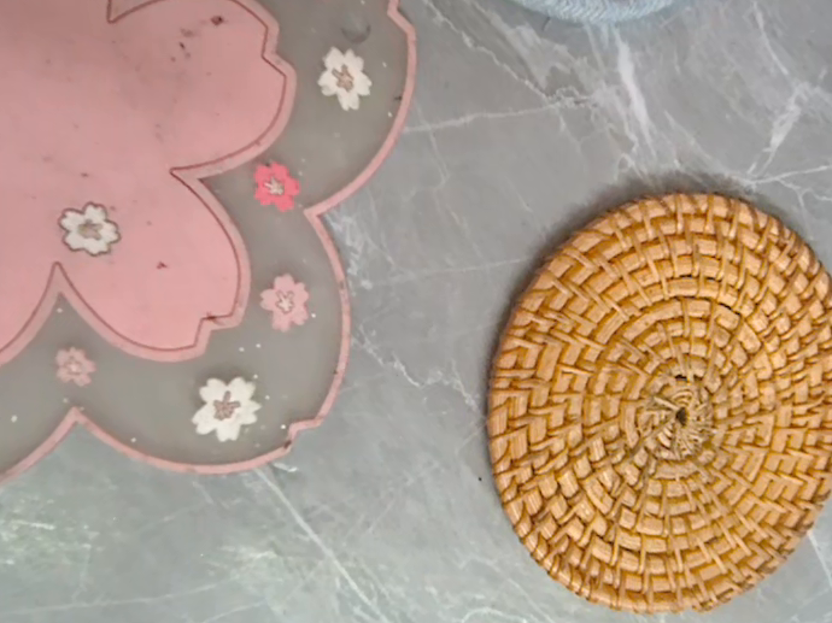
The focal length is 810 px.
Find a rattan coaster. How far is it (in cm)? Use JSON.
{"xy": [671, 376], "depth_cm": 21.4}
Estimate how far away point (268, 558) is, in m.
0.194
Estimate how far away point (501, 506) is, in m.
0.210
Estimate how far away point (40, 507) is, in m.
0.178
